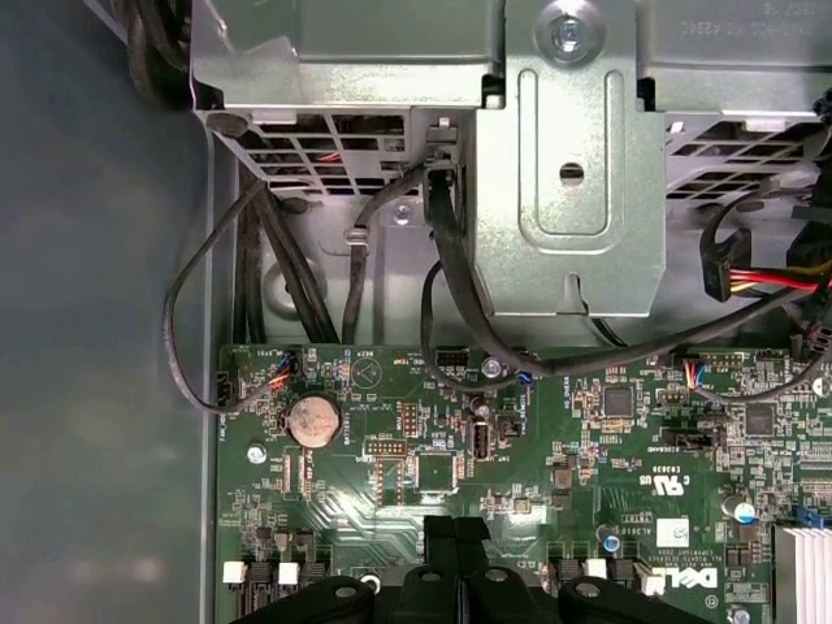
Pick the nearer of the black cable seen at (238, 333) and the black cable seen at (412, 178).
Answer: black cable seen at (412, 178)
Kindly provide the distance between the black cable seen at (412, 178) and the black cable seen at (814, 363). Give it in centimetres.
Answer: 17.1
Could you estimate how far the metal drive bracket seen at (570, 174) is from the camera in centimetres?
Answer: 12.9
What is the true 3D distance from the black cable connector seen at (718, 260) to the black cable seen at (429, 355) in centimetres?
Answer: 10.7
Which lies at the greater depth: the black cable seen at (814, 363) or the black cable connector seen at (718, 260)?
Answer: black cable
